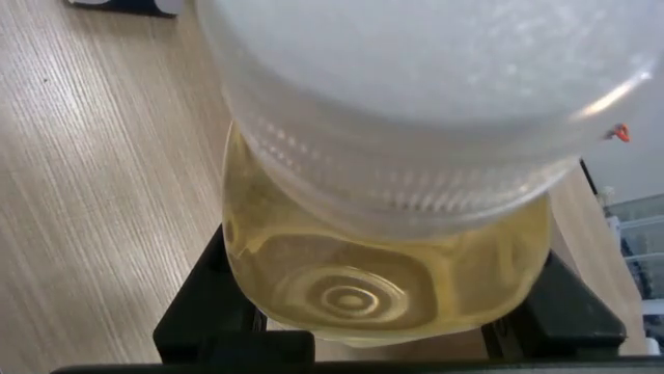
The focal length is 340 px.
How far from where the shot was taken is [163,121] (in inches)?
14.19

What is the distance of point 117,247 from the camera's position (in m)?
0.298

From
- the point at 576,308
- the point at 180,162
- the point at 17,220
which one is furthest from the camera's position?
the point at 180,162

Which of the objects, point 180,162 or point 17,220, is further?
point 180,162

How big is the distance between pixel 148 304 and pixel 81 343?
5.3cm

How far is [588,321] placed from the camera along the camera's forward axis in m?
0.068

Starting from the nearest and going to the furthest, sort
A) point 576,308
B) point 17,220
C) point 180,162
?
point 576,308
point 17,220
point 180,162

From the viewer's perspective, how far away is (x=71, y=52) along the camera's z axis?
0.319 meters

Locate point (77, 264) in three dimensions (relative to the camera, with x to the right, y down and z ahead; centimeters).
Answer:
(-20.9, 6.5, 27.5)

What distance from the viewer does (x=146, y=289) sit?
30.4 centimetres

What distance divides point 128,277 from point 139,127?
148 mm

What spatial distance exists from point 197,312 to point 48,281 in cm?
27.3

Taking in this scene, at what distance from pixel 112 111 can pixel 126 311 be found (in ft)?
0.615

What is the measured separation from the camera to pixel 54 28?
31.5 cm

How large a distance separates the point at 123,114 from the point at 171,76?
0.076m

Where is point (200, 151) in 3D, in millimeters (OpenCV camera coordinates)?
(-147, -38, 380)

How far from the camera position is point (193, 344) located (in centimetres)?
6.6

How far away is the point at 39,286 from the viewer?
0.841 ft

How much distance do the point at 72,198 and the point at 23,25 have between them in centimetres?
16.2

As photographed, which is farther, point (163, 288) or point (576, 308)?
point (163, 288)

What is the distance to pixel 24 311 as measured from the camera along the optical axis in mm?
247

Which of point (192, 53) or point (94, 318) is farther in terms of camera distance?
point (192, 53)

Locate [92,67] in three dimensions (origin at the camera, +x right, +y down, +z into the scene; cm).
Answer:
(-23.3, -11.5, 32.8)
